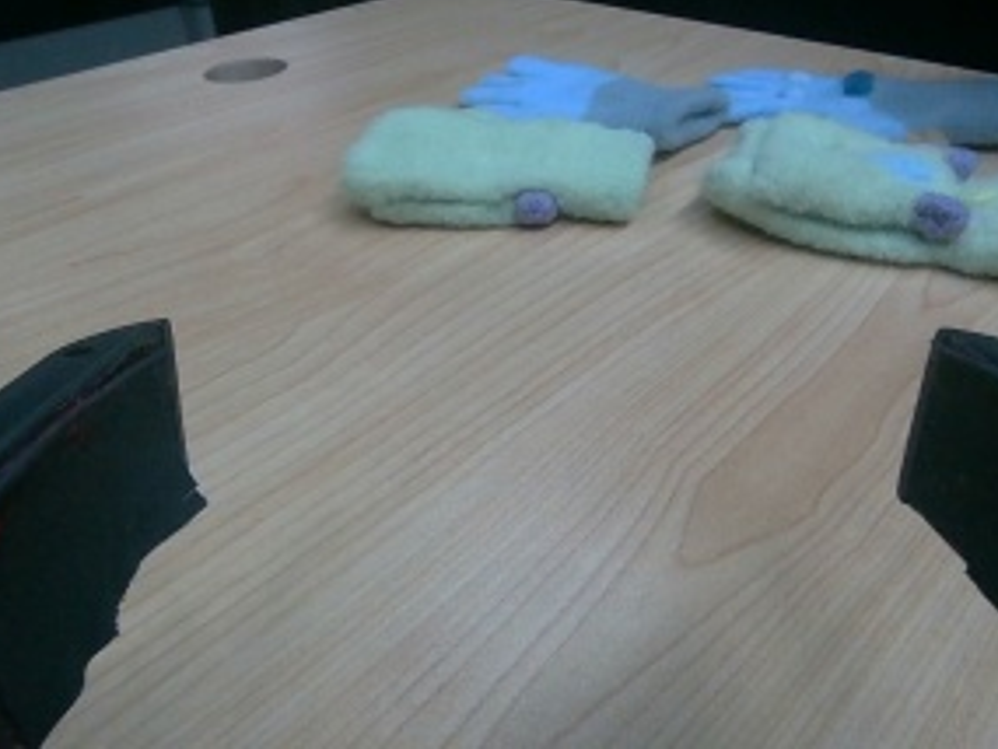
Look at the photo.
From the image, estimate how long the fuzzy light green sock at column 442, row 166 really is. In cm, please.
10.9 cm
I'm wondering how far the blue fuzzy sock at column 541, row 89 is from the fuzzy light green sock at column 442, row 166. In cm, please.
12.1 cm
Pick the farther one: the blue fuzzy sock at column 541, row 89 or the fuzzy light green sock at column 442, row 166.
the blue fuzzy sock
